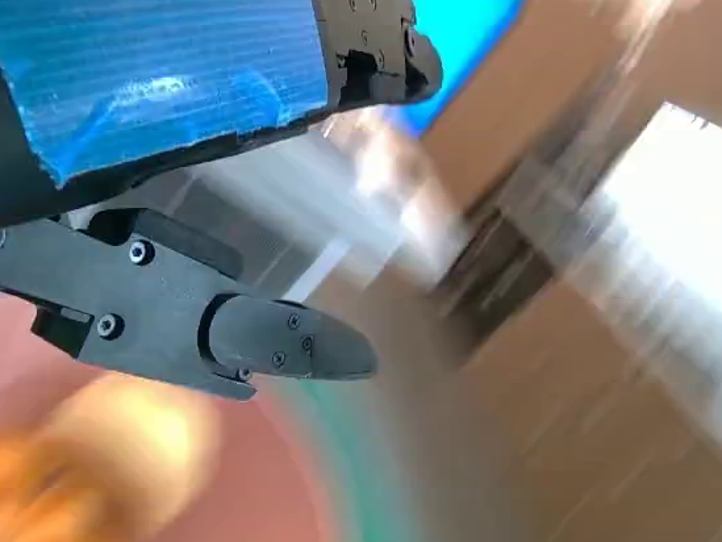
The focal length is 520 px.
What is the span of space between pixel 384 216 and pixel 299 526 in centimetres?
74.0

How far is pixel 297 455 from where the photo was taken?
26.0 centimetres

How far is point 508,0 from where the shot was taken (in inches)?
36.51

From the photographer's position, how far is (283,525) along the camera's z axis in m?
0.247

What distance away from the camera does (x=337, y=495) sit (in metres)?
0.400

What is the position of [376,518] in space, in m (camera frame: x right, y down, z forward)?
(0.012, 0.196, 0.411)

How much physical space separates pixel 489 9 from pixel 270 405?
89.6 centimetres

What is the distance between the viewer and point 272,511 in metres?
0.253

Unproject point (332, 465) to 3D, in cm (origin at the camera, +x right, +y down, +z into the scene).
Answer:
(-2.4, 15.8, 42.2)

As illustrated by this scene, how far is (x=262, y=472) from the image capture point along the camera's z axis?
0.263 metres

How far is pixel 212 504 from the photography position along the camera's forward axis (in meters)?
0.265

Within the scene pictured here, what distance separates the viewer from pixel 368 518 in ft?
1.328

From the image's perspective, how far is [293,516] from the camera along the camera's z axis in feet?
0.809

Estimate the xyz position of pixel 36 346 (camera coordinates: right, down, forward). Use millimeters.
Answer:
(-147, 34, 226)
